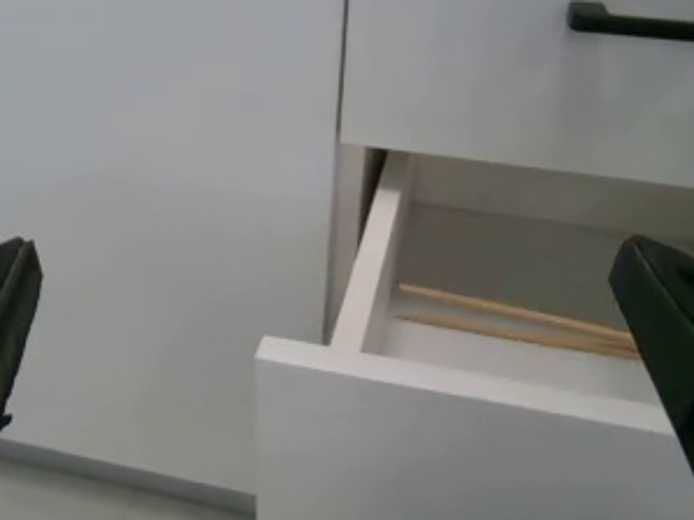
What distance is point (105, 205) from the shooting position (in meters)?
0.610

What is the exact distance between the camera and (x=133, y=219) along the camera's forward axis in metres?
0.613

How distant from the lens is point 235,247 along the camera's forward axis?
611mm

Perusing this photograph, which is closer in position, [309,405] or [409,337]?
[309,405]

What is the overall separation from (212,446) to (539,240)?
37.9 cm

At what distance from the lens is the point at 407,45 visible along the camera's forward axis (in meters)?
0.505

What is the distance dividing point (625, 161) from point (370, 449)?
0.899ft

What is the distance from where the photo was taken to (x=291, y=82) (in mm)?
530

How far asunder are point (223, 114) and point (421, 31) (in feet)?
0.491

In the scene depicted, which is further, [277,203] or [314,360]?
[277,203]

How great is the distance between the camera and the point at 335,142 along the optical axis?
55.0 centimetres

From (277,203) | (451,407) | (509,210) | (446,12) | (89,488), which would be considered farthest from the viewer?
(89,488)

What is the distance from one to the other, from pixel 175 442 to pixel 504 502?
1.483 feet

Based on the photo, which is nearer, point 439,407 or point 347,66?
point 439,407

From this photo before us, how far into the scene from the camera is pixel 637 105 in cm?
50.4

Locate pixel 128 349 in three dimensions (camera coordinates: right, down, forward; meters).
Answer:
(-0.206, 0.085, 0.695)

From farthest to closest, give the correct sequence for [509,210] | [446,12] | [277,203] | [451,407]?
[509,210] → [277,203] → [446,12] → [451,407]

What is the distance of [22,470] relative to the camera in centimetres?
87.8

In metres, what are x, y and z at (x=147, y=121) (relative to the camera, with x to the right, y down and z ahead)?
(-0.149, -0.101, 0.562)

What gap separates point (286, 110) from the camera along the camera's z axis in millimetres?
541

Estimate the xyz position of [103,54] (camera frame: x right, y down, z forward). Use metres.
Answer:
(-0.175, -0.145, 0.540)

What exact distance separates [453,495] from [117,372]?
0.426 metres

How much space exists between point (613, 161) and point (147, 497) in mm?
631
